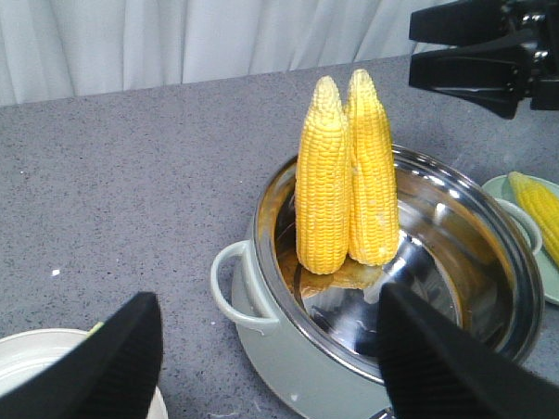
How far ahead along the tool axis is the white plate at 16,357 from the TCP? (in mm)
In the pointing direction, the distance still to close between the jaws and the white plate at 16,357 is 199 millimetres.
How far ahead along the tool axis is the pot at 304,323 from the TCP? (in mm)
In the pointing direction, the distance still to close between the jaws and the pot at 304,323 is 154 millimetres.
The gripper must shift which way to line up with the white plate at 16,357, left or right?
Relative to my fingers, the white plate at 16,357 is on my left.
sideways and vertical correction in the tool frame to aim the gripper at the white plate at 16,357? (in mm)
To center the white plate at 16,357 on the tool axis, the gripper moves 199 millimetres left and 179 millimetres down.
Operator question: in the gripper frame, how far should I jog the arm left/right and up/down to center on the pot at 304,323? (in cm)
Aligning the claw with the pot at 304,323 in the tool frame takes 2.6 centimetres right and 11.7 centimetres down.
